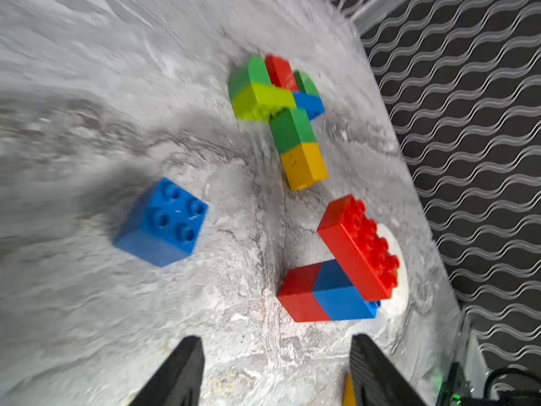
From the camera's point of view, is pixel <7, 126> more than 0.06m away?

Yes.

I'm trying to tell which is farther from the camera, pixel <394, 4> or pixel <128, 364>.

Pixel <394, 4>.

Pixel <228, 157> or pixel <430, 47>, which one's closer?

Pixel <228, 157>.

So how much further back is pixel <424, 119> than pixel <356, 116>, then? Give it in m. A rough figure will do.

About 0.15m.

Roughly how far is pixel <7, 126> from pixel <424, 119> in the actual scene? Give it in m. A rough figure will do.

About 0.75m.

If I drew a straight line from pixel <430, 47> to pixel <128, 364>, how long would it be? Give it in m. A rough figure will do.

About 0.80m.

